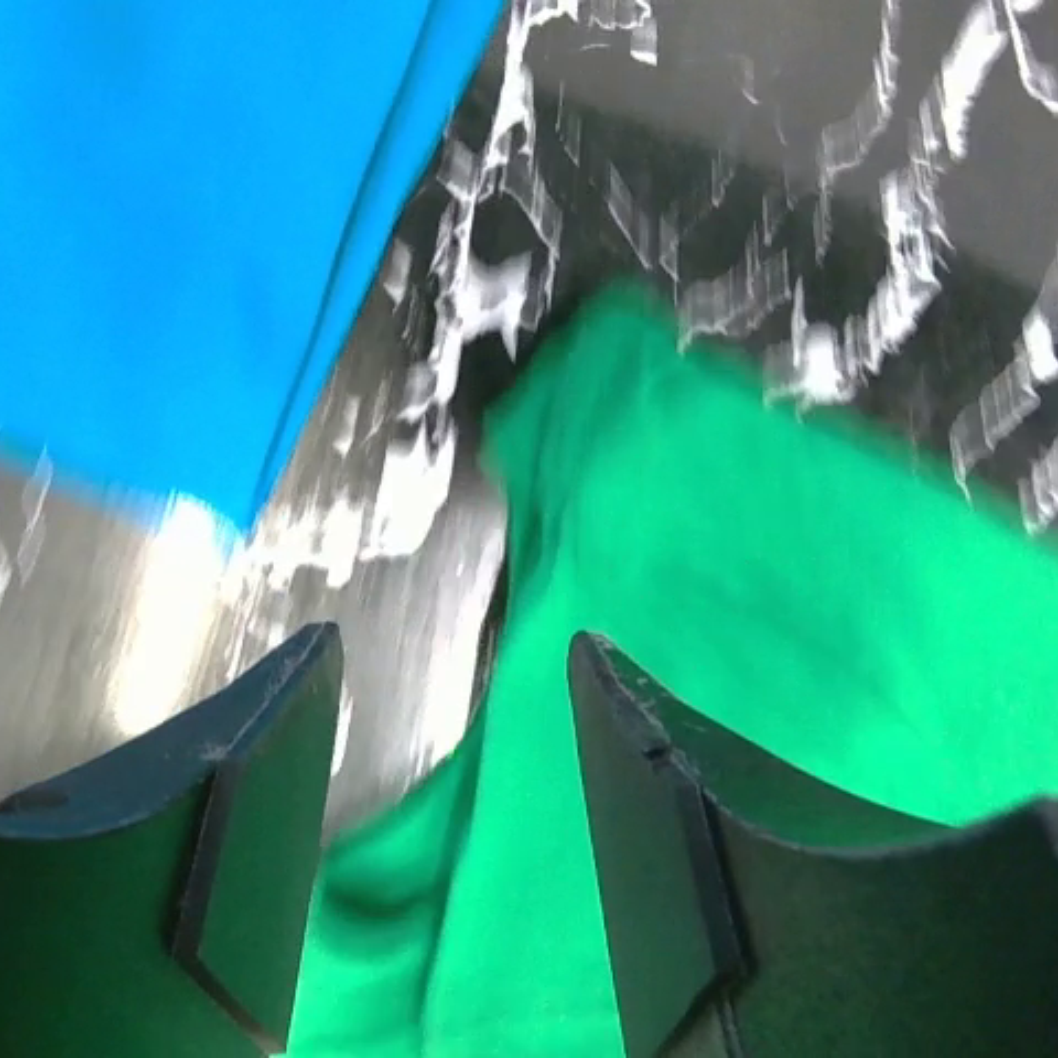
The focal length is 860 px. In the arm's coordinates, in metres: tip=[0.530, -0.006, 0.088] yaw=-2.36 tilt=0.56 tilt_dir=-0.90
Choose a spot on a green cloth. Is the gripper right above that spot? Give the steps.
Green cloth: at (803, 574)
Going straight down, the gripper lands at: (438, 527)
Error right in the picture ~ 0.093 m
Error up in the picture ~ -0.011 m
Picture right, in the arm's axes = (cos(yaw), sin(yaw)) = (cos(-2.36), sin(-2.36)) = (-0.710, -0.704)
Picture up, in the arm's axes = (-sin(yaw), cos(yaw)) = (0.704, -0.710)
Move = error right * picture right + error up * picture up = 0.093 * (-0.710, -0.704) + (-0.011) * (0.704, -0.710) = (-0.074, -0.058) m
Goal = tip + move = (0.530, -0.006) + (-0.074, -0.058) = (0.456, -0.064) m
Distance to move = sqrt((-0.074)**2 + (-0.058)**2) = 0.094 m
Lined up (within 0.02 m)? 0.094 >= 0.02, so no
